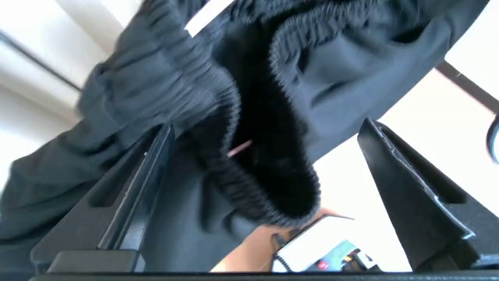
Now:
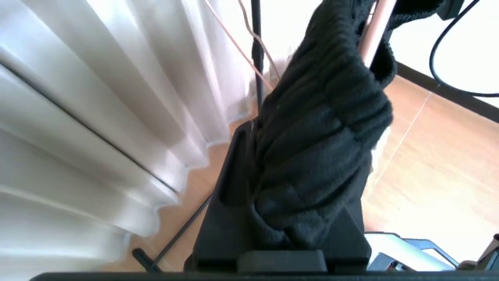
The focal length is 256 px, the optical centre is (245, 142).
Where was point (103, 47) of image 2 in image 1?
out of view
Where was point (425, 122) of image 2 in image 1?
[432, 111]
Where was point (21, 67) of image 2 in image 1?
out of view
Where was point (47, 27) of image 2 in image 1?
out of view
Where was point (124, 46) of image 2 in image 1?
out of view
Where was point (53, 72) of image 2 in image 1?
out of view
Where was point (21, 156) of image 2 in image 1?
out of view
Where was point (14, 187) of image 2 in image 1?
out of view
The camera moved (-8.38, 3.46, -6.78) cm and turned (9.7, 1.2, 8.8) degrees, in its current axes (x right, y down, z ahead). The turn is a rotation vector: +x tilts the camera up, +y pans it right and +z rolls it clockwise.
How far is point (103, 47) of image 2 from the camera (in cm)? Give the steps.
In image 1: out of view, so can't triangulate
Estimated depth ≈ 65.1 cm
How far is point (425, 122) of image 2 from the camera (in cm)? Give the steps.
In image 1: (432, 111)
Lens distortion: small
Without the rotation = (432, 111) rotated by (-9.7, -1.2, -8.8) degrees = (418, 127)
Disparity in x = 418 − 425 = -7 px, too small to triangulate
Estimated depth ≈ 146.1 cm
